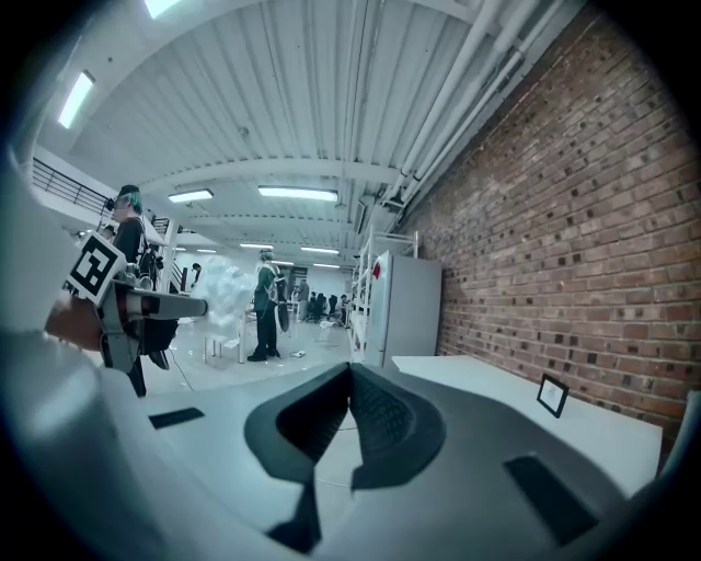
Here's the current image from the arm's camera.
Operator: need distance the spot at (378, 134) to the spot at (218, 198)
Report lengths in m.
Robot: 3.63 m.
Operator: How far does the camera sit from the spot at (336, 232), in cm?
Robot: 441 cm.
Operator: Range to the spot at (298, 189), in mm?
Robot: 2155 mm.
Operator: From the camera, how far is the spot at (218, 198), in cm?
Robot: 290 cm.
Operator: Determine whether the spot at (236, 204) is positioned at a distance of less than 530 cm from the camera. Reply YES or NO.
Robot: YES.
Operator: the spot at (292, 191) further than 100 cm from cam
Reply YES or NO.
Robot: YES.
